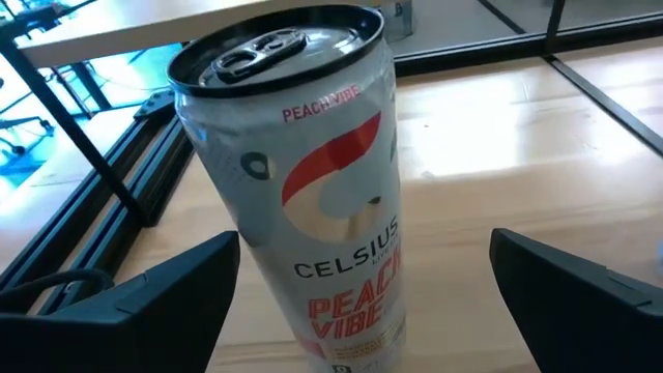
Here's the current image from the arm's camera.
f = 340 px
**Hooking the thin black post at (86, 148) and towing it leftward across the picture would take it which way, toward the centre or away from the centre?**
Away from the centre

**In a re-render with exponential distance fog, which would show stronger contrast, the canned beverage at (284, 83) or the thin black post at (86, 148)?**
The canned beverage

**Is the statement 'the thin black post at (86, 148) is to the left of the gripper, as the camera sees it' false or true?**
True

